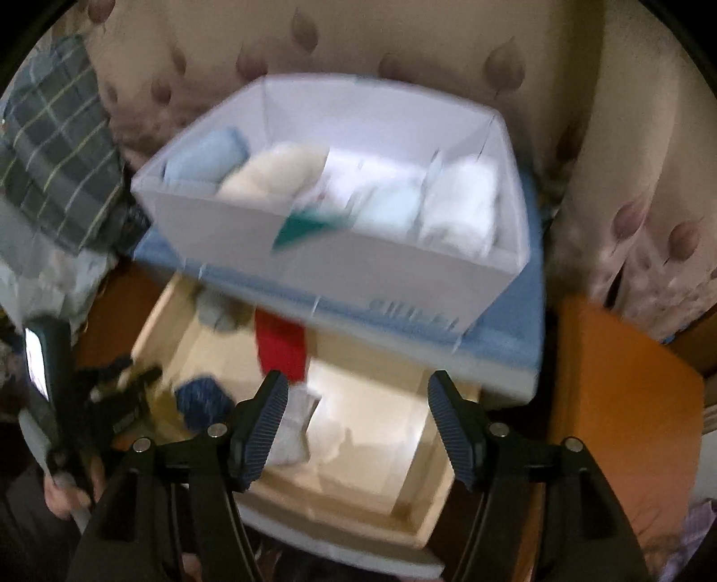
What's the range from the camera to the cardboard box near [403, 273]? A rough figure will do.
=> Roughly 0.15 meters from the viewpoint.
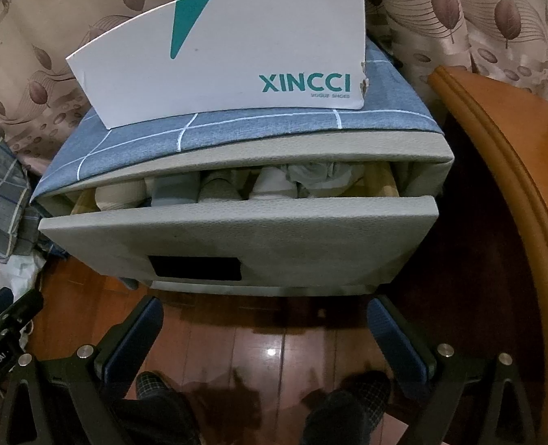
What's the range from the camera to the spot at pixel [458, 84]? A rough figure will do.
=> Roughly 0.17 meters from the viewpoint.
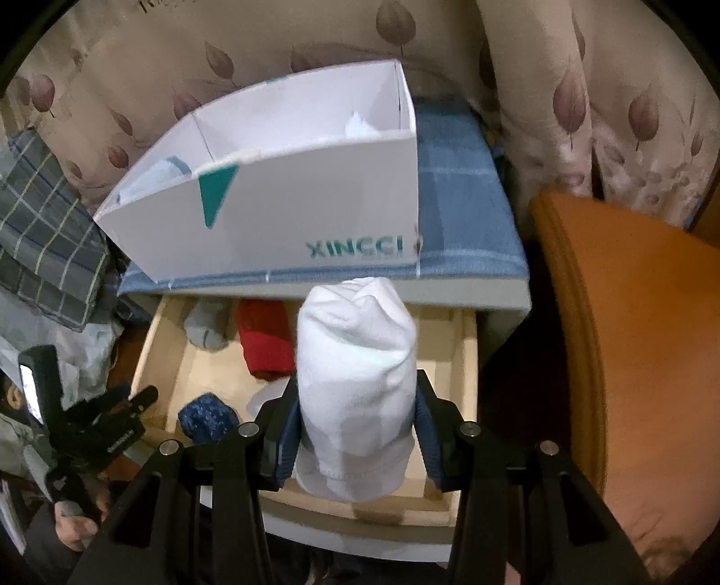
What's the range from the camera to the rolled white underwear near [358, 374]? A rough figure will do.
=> Roughly 0.08 meters from the viewpoint.
